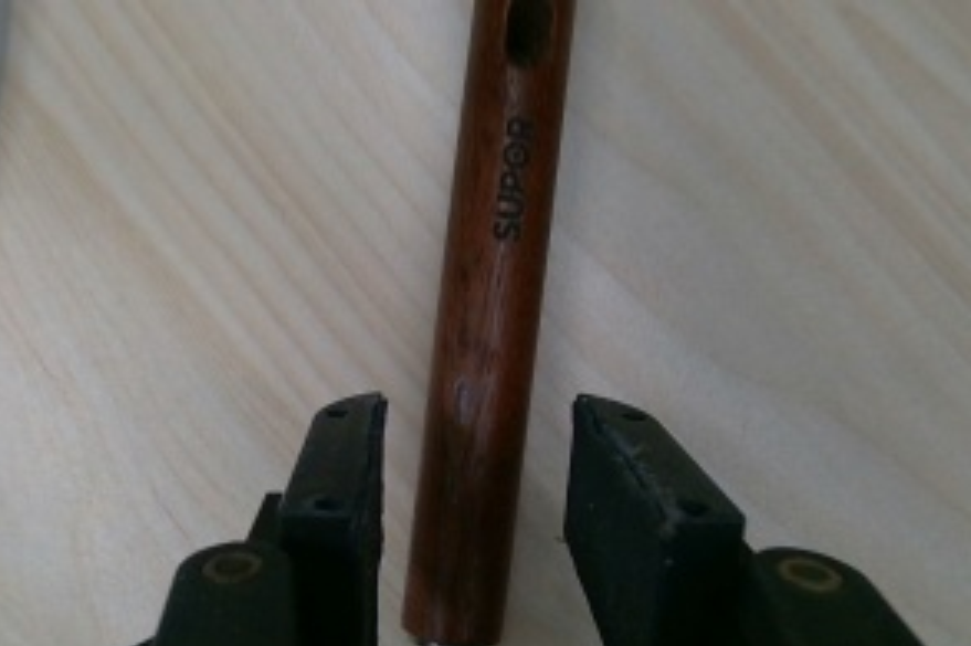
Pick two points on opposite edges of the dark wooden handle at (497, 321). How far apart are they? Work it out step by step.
Physical size ≈ 1.7 cm
Endpoints: (440, 315), (538, 326)
Apparent size = √((538 - 440)² + (326 - 315)²) = 99 px
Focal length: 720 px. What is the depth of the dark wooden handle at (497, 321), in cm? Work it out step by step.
Distance from the camera = focal length × physical size / apparent size = 720 × 1.7 / 99 = 12.4 cm
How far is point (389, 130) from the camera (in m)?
0.141
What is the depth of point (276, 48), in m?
0.142
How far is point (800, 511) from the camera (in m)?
0.136
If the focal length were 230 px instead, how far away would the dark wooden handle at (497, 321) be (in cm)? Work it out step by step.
Distance from the camera = focal length × physical size / apparent size = 230 × 1.7 / 99 = 3.9 cm
